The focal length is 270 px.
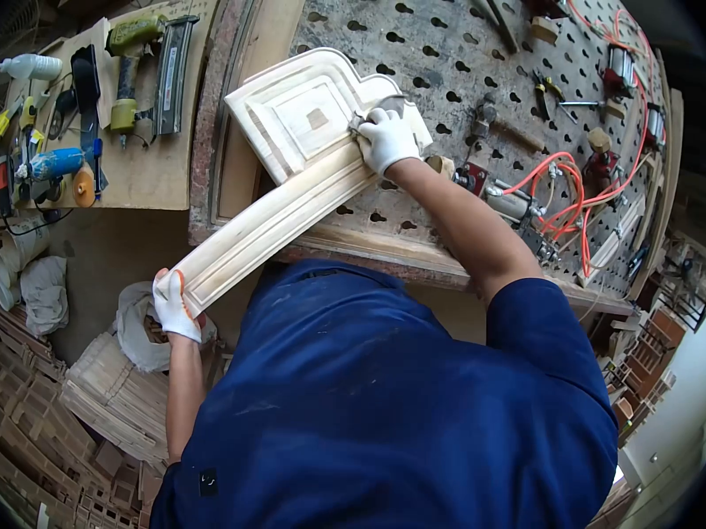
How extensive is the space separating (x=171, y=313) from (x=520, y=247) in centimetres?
51.5

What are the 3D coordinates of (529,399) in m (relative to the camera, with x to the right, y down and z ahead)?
(0.123, 0.094, 0.143)

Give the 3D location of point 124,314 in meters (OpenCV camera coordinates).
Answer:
(-1.205, 0.278, 1.053)

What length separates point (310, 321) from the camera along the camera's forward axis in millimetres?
301

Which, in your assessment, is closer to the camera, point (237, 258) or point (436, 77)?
point (237, 258)

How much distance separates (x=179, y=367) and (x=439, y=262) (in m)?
0.61

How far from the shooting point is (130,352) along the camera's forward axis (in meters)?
0.99

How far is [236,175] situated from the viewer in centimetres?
50.9

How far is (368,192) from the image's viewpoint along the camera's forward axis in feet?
2.10

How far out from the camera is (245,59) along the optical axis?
381 millimetres

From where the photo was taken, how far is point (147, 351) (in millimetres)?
1044

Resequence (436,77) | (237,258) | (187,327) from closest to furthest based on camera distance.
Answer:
1. (187,327)
2. (237,258)
3. (436,77)

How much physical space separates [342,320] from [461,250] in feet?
0.61

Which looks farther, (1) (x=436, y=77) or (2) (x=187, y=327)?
(1) (x=436, y=77)

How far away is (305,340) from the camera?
0.903 ft

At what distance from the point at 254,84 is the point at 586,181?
1033 millimetres

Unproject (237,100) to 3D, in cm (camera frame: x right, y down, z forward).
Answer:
(-18.8, -27.2, 36.2)

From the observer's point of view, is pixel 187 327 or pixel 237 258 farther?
pixel 237 258

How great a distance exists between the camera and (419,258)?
0.66m

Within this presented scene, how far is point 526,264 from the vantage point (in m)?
0.28

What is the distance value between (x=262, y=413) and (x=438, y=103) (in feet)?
2.18

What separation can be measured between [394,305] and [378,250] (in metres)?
0.28

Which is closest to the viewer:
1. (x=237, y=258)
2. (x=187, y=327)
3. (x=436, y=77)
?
(x=187, y=327)
